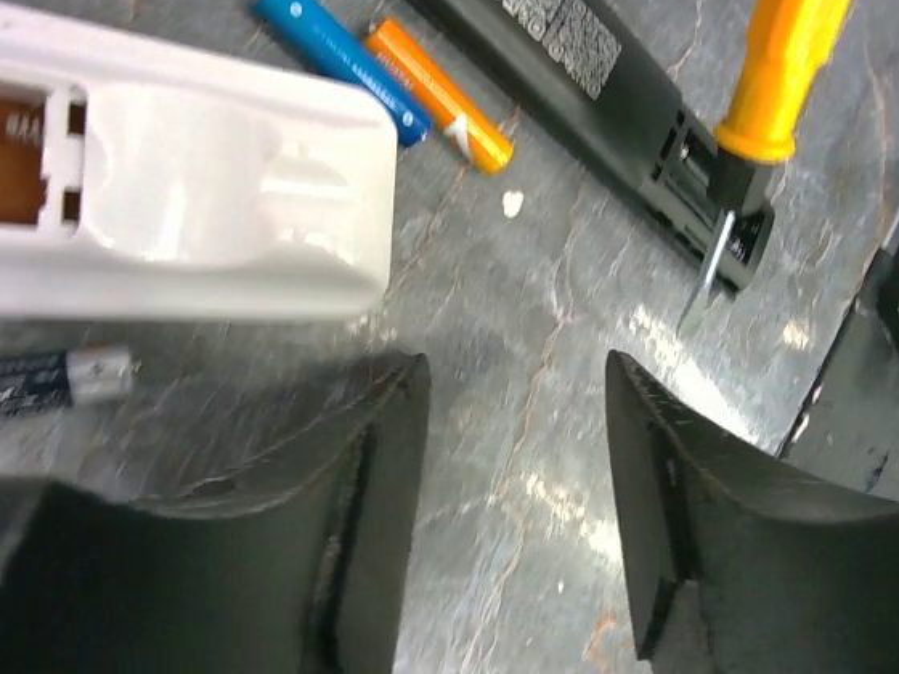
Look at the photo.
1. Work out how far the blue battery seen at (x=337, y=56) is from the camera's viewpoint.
5.2 inches
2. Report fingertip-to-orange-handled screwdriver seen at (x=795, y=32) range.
3.7 inches
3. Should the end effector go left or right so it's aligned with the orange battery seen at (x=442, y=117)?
left
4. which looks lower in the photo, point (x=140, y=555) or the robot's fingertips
point (x=140, y=555)
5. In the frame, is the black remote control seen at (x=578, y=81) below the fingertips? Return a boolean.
false
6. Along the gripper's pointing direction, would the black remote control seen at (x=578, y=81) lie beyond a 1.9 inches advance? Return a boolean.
true
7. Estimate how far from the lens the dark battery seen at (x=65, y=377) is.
4.2 inches
